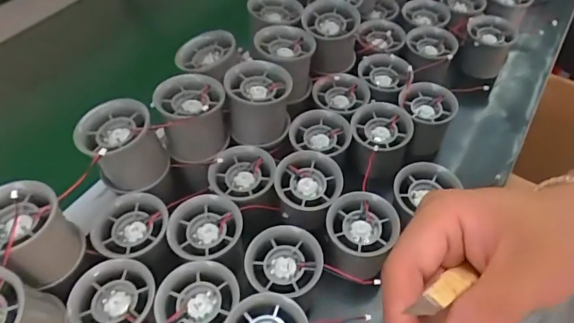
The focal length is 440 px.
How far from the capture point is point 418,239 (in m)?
0.20

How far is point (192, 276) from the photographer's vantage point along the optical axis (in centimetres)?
32.1

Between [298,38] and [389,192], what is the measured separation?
0.578 ft

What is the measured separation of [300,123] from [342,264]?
132 mm

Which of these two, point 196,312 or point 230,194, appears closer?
point 196,312

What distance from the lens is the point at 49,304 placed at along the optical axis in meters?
0.30

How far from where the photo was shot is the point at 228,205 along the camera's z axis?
35.6 centimetres

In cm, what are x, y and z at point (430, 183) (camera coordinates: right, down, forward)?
(12.3, 1.9, 36.9)

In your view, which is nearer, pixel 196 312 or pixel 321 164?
pixel 196 312

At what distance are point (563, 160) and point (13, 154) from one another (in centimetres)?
144.7

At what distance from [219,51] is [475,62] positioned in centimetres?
29.5

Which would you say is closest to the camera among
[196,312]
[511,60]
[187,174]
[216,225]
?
[196,312]

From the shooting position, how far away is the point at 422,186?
0.37m

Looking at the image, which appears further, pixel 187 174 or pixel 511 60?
pixel 511 60

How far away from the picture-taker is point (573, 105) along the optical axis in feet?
4.05

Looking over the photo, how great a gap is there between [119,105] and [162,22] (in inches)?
40.07

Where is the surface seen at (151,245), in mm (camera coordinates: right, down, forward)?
(-102, 63, 335)

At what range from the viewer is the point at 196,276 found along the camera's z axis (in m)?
0.32

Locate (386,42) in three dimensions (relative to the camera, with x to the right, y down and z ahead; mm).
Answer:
(111, -133, 479)

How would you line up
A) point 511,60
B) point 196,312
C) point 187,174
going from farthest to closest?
point 511,60, point 187,174, point 196,312

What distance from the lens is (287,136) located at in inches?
15.62

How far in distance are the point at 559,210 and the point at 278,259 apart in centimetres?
19.3

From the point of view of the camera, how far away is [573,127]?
126.5 cm
